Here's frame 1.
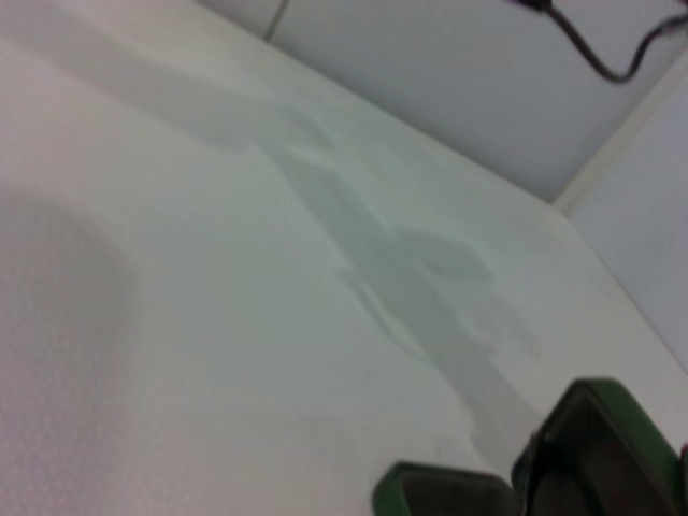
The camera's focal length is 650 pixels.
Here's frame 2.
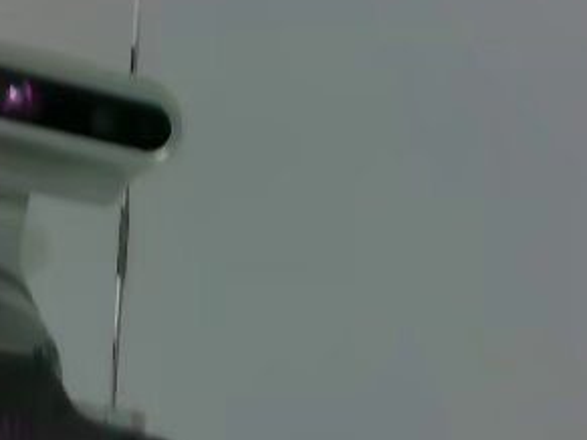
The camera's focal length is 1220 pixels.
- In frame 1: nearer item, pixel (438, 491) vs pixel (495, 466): Pixel (438, 491).
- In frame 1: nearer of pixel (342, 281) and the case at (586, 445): The case at (586, 445).
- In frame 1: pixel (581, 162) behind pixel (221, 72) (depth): 0.246 m.
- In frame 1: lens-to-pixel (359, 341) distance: 0.311 m.
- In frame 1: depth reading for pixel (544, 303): 0.497 m.
